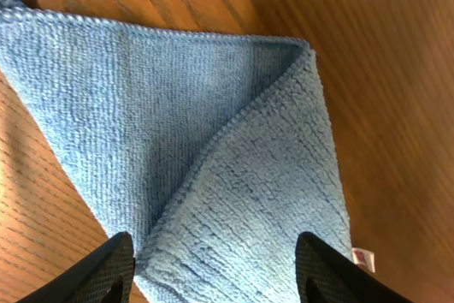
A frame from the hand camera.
**For someone being photographed and looking back at this camera, is the small white tag @ (362, 256) on their right or left?**
left

**If the small white tag @ (362, 256) gets towed away from the middle of the image, which side goes first, right or left?**
right

